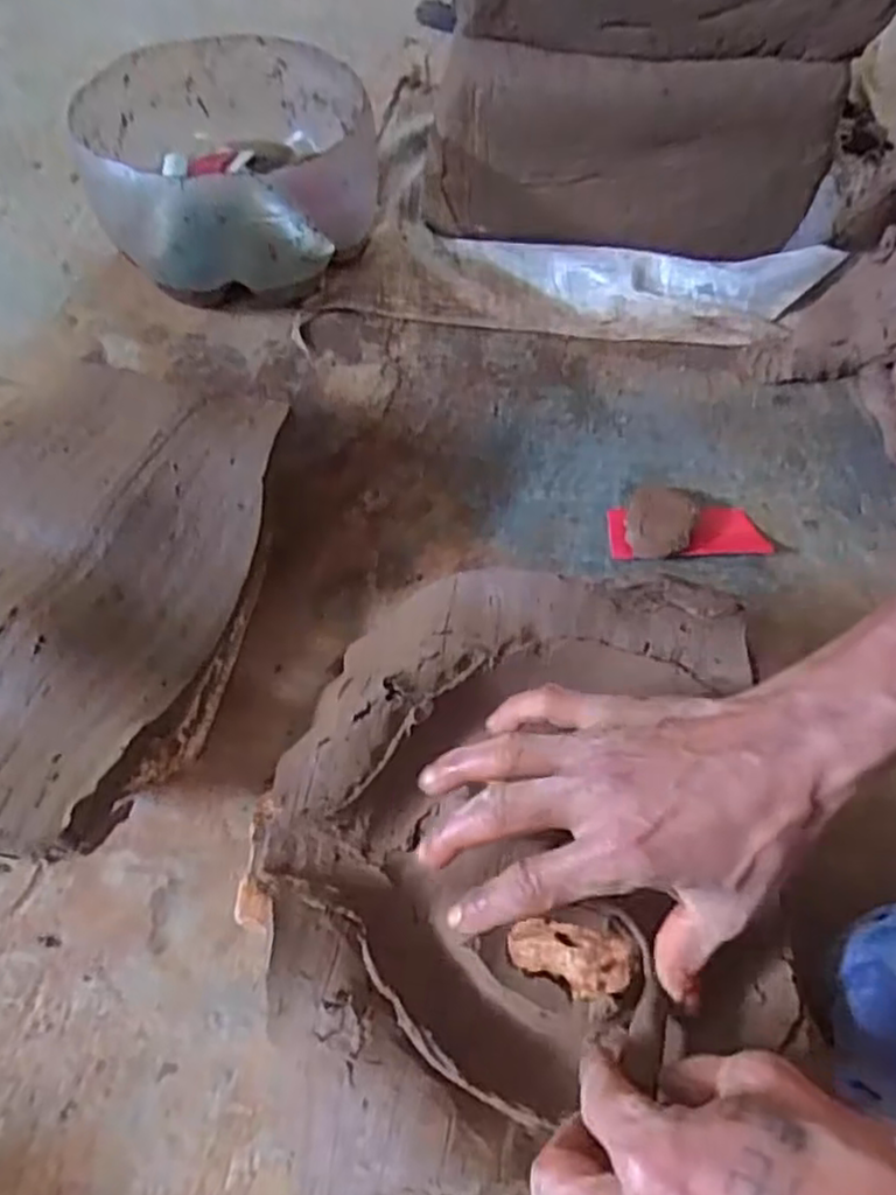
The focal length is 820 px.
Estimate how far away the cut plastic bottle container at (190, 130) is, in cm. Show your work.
Edges: (77, 171), (378, 171)
Actual span ≈ 26.8 cm
Span in the image = 378 - 77 = 301 px
Depth = focal length · actual span / span in the image = 820 · 26.8 / 301 = 73.0 cm
